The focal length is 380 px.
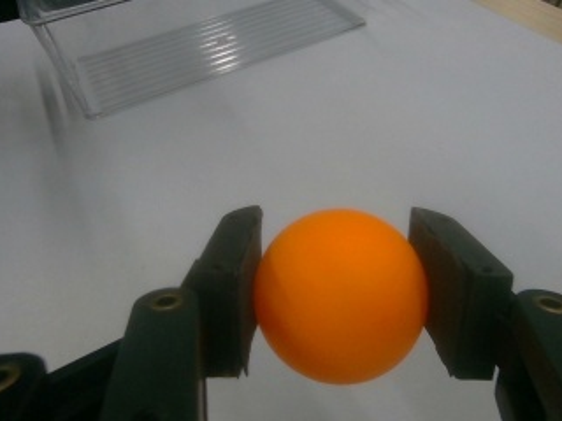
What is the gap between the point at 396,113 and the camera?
26.9 cm

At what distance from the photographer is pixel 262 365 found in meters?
0.170

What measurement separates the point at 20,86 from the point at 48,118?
0.059 m

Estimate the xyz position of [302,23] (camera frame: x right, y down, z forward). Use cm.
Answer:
(2.0, -16.8, 34.2)

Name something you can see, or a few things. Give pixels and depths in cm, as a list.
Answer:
- orange ball [341, 292]: 7.1 cm

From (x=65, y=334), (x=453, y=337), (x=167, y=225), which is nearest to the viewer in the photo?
(x=453, y=337)

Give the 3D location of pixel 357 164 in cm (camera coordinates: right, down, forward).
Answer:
(4.9, -3.0, 24.1)

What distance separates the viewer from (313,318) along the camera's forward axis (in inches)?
2.84

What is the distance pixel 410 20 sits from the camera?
1.136 feet

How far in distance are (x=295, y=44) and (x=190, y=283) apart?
0.299 m

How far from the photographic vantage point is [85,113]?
0.287 metres

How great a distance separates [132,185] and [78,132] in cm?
7.6

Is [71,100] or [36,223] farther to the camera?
[71,100]

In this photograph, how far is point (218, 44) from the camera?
0.333 meters

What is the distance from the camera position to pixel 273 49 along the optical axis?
1.059 feet

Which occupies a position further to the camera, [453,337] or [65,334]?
[65,334]

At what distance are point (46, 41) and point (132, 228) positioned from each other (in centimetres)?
13.1

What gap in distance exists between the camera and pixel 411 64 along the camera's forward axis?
30.4 centimetres
